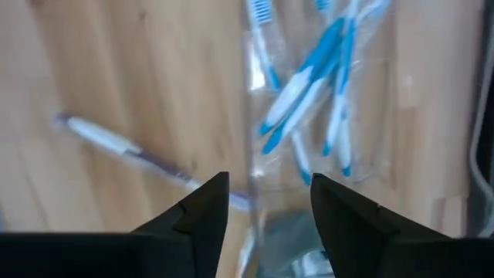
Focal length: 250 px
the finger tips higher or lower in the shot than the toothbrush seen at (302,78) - Lower
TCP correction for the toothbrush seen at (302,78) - Right: 38 millimetres; up: 29 millimetres
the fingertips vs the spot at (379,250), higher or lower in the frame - Higher
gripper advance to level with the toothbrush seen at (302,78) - 135 millimetres
